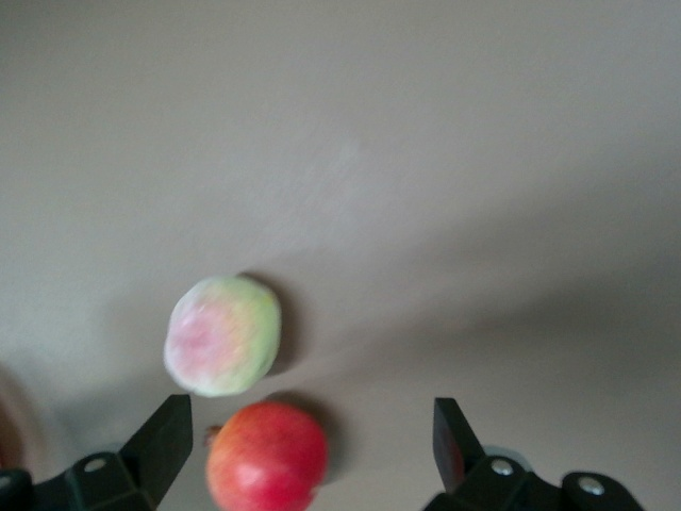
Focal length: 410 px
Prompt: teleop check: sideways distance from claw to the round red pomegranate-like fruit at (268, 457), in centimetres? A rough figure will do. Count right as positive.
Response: -3

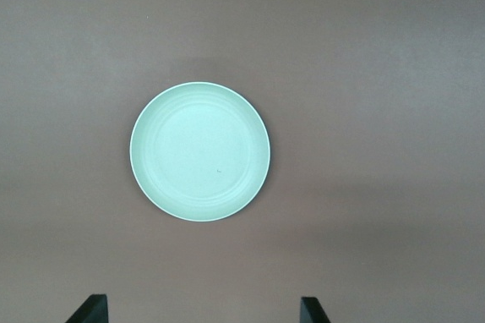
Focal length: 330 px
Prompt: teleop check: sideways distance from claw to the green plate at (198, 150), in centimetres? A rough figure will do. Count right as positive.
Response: -3

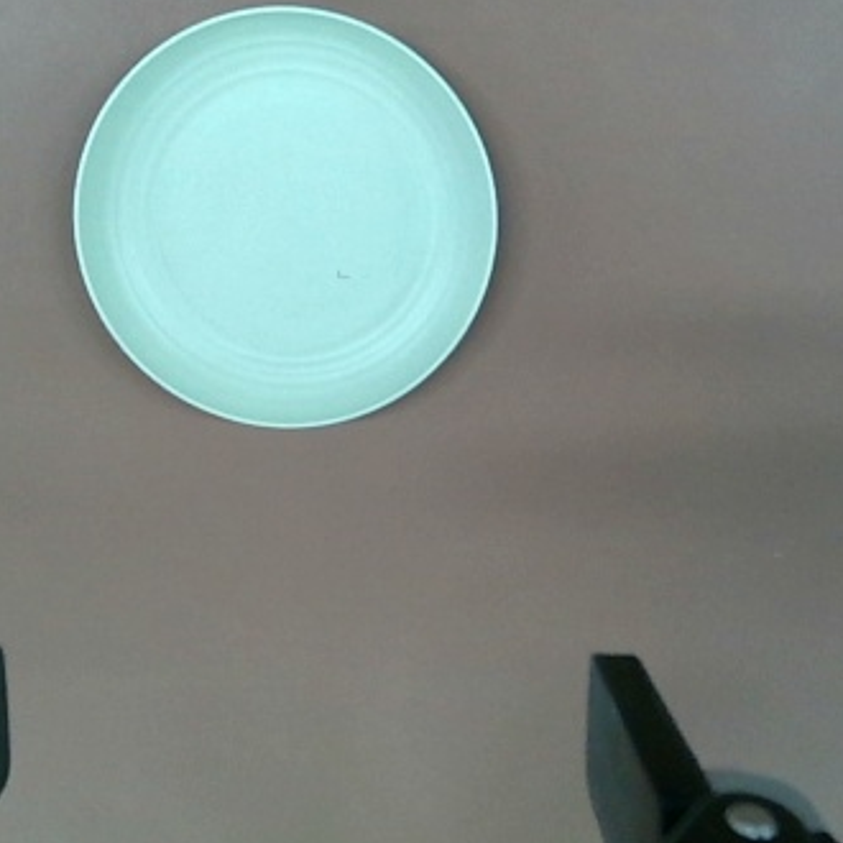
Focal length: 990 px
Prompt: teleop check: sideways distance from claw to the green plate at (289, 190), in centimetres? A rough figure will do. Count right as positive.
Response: -3

